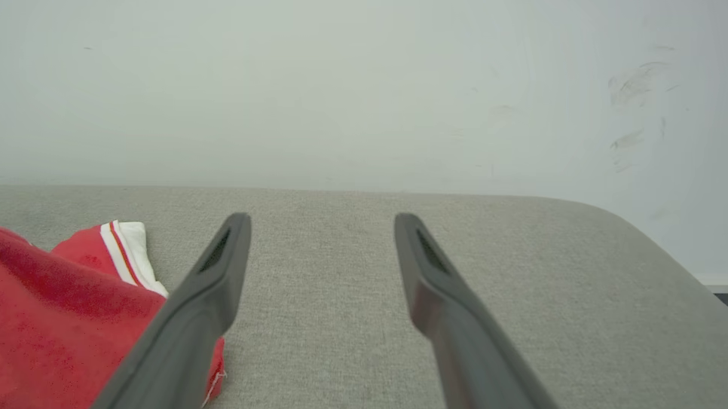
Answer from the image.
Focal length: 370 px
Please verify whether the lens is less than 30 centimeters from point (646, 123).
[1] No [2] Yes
[1]
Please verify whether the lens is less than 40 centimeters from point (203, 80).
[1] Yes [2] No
[2]
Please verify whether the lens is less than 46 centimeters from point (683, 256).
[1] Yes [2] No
[2]
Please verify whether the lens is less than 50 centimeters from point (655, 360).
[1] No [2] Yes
[2]
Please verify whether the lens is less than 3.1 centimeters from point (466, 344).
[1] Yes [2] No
[2]
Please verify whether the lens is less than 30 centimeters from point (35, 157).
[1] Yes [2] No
[2]
